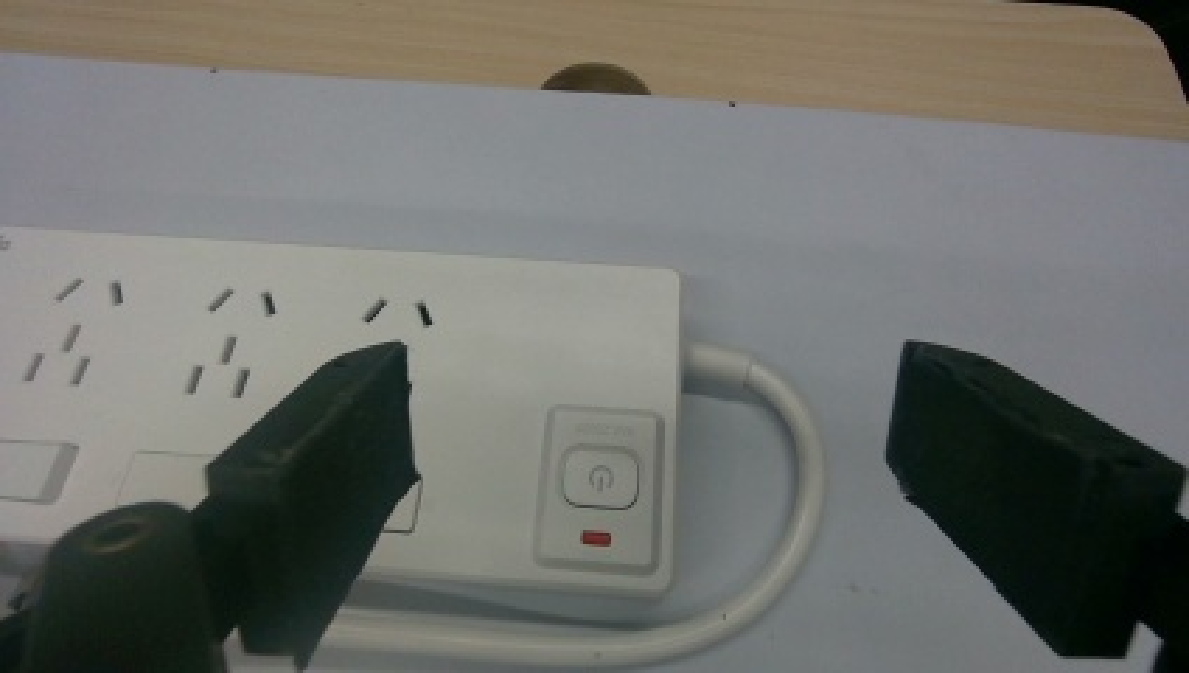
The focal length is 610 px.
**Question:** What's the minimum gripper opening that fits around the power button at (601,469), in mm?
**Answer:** around 17 millimetres

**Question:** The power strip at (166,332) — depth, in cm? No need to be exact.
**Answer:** around 16 centimetres

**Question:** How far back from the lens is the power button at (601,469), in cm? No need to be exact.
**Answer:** around 15 centimetres

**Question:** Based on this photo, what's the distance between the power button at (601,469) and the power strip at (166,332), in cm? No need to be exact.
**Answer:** around 12 centimetres

